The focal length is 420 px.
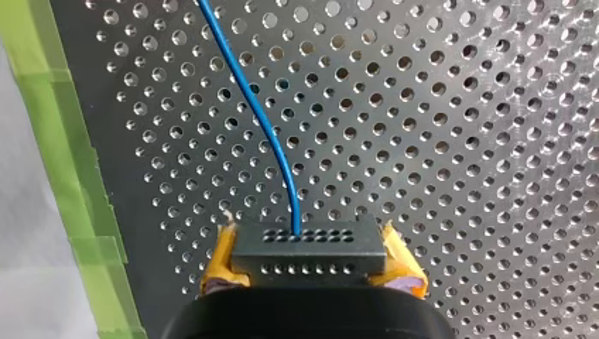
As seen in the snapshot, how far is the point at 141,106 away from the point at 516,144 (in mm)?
258

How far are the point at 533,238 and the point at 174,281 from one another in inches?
11.11

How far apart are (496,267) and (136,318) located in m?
0.298

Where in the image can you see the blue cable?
(263, 117)

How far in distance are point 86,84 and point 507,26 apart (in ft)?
0.907

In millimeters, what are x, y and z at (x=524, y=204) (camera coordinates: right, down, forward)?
(160, 16, 307)

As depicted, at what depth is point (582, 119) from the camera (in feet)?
0.924

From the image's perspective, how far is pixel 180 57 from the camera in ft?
0.921

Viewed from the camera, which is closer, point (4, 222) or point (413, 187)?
point (413, 187)

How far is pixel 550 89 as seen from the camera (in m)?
0.277

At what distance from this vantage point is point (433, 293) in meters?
0.339

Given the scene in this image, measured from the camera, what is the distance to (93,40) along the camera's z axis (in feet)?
0.919

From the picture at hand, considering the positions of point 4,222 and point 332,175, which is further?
point 4,222

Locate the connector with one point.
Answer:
[308,245]

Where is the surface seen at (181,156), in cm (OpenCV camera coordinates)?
(-8.7, -1.8, 31.0)

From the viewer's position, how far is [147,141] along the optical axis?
0.305 meters

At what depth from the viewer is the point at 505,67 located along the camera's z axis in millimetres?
272

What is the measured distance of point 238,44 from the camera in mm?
276

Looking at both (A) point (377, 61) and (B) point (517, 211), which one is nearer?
(A) point (377, 61)
